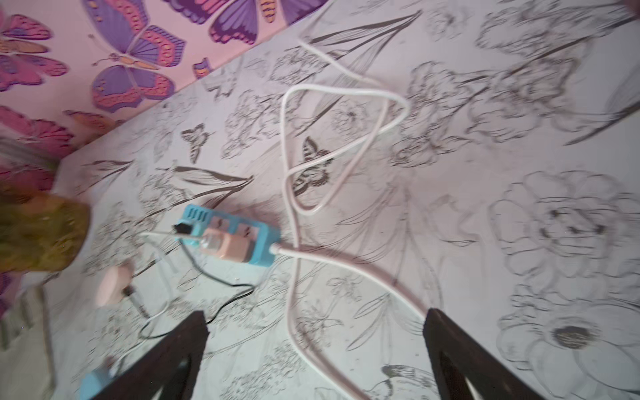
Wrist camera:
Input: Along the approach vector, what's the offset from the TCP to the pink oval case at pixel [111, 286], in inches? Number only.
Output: 7.9
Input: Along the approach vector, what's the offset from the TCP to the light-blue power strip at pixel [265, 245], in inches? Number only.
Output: 6.2
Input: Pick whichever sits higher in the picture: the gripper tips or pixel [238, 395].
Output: the gripper tips
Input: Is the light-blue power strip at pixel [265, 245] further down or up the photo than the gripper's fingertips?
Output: up
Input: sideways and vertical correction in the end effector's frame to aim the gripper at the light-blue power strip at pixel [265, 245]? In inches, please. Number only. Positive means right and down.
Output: (-2.4, 3.3)
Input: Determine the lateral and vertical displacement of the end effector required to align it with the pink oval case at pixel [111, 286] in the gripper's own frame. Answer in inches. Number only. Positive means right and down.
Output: (-13.1, 7.8)
